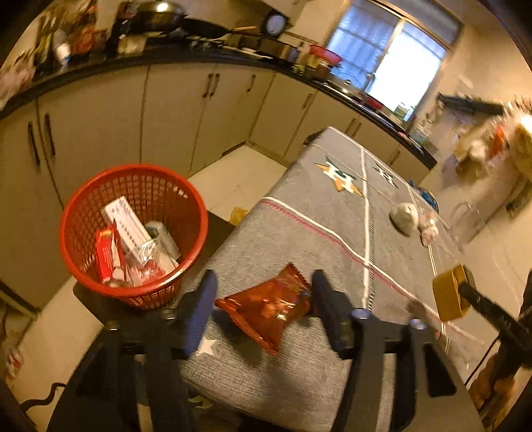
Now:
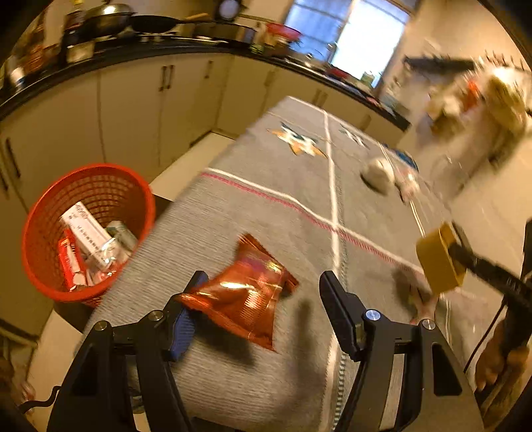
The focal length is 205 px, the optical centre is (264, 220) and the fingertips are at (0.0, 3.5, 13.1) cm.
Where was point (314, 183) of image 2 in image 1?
[352, 221]
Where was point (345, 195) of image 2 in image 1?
[376, 233]
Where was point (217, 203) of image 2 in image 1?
[277, 231]
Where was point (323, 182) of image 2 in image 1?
[359, 221]
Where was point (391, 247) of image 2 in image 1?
[409, 285]
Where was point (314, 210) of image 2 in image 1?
[352, 247]
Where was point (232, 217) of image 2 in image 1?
[289, 246]
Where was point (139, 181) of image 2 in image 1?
[191, 190]
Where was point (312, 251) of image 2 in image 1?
[349, 283]
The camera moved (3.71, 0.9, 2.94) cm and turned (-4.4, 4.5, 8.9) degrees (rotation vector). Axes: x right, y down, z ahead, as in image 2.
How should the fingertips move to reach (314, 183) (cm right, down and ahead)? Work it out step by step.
Match in image 1: (352, 221)
Lens distortion: too large to triangulate
Depth ≈ 24.3 cm
Right of the camera ≈ 6.1 cm
Down from the camera ≈ -4.5 cm
From the fingertips = (right, down, depth) - fingertips = (6.1, -4.5, 24.3) - (0.0, 3.5, 13.1) = (6.1, -8.0, 11.2) cm
Between the fingers? no
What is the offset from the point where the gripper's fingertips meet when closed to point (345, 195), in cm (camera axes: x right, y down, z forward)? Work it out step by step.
Match in image 1: (376, 233)
Lens distortion: too large to triangulate
Depth ≈ 25.5 cm
Right of the camera ≈ 10.6 cm
Down from the camera ≈ -3.3 cm
From the fingertips = (right, down, depth) - fingertips = (10.6, -3.3, 25.5) - (0.0, 3.5, 13.1) = (10.6, -6.8, 12.4) cm
Between the fingers? no
